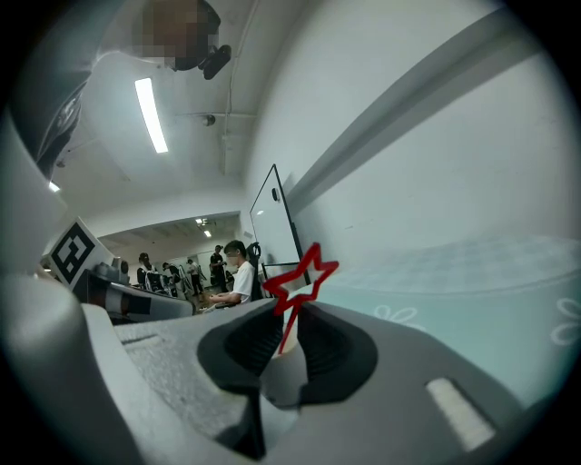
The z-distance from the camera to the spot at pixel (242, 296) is 120.6 cm.
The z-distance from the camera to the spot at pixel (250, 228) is 303.1 cm.
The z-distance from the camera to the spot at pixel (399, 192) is 62.0 cm.
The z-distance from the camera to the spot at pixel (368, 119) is 57.7 cm.
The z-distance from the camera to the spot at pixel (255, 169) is 217.1 cm.
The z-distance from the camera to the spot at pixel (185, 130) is 167.4 cm.
